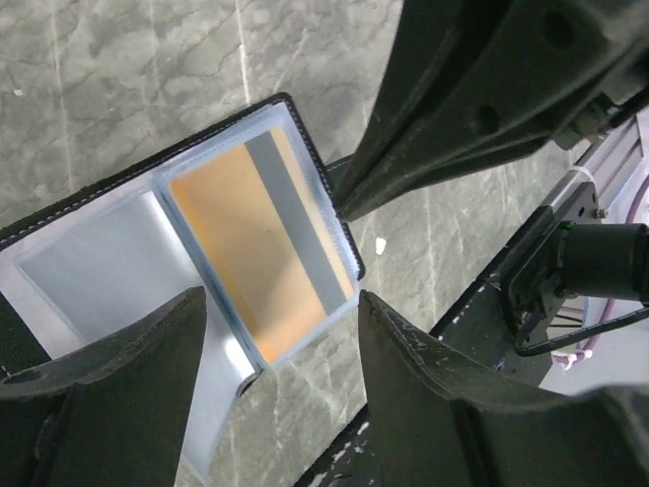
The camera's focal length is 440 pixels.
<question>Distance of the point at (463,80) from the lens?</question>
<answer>11.2 centimetres</answer>
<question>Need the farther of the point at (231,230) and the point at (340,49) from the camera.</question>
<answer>The point at (340,49)</answer>
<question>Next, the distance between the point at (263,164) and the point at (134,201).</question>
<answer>5.2 centimetres</answer>
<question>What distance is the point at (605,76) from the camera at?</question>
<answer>10.2 centimetres</answer>
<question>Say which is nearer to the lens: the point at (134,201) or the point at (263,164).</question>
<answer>The point at (134,201)</answer>
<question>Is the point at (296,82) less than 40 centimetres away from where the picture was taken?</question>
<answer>Yep</answer>
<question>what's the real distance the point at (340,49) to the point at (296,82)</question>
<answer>3.8 centimetres</answer>
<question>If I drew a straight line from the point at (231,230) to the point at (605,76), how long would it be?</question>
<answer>12.4 centimetres</answer>
